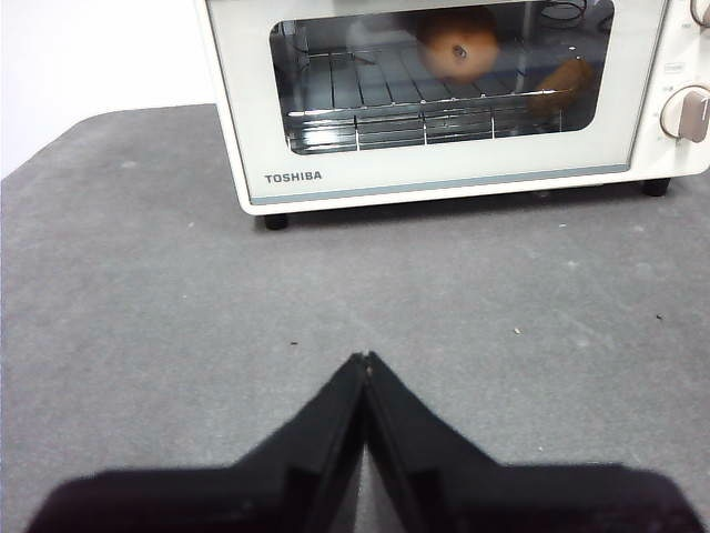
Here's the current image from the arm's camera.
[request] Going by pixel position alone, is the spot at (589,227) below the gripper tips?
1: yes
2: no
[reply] 2: no
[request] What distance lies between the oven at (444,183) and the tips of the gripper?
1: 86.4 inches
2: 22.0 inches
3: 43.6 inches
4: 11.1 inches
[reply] 4: 11.1 inches
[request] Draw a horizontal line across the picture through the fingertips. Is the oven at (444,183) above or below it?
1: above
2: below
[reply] 1: above
